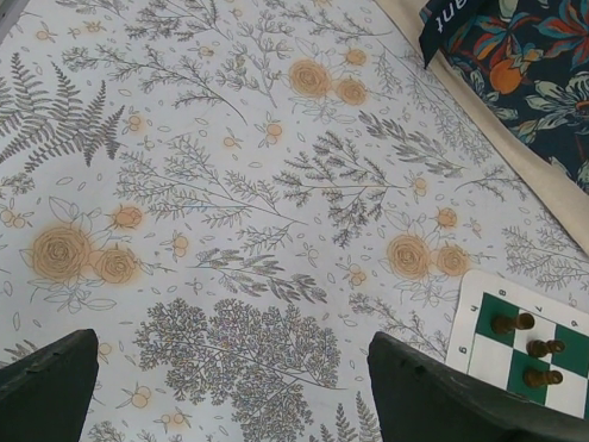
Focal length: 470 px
Q1. Camera's-eye view: which sideways move, right or left, would carry the gripper clear of the dark brown pawn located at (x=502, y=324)?
A1. Left

Q2. If this photo were printed across a two-page spread, which page would the board located at (x=492, y=356) be on, right or left?
A2. Right

